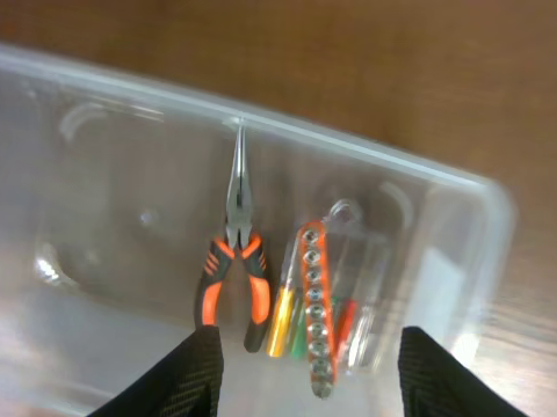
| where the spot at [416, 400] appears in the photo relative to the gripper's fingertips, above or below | below |
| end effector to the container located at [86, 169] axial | 21.2 cm |
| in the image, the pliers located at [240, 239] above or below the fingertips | above |
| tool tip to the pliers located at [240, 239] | 18.5 cm |
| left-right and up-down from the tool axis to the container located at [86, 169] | left 18.0 cm and down 2.6 cm |
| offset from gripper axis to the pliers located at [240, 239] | left 5.0 cm and down 6.4 cm |
